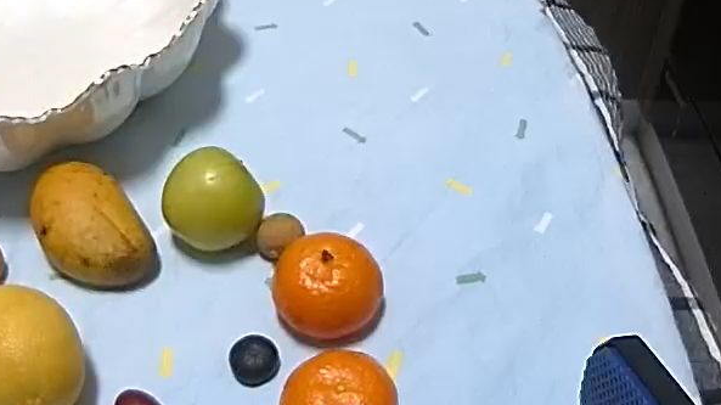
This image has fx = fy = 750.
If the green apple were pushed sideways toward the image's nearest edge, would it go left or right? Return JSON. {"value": "left"}
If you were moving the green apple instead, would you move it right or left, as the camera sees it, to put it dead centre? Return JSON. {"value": "right"}
